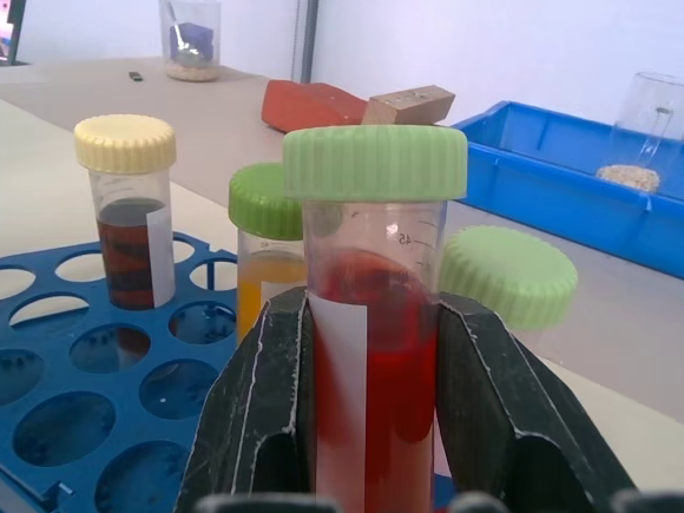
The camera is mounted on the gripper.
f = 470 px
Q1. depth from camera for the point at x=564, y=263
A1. Maybe 0.134 m.

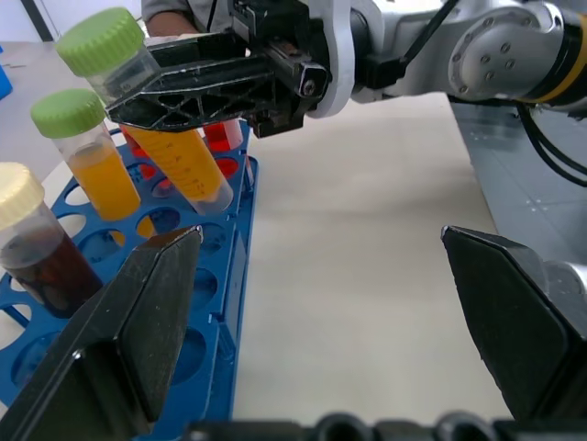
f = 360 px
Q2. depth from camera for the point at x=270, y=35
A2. Maybe 0.160 m.

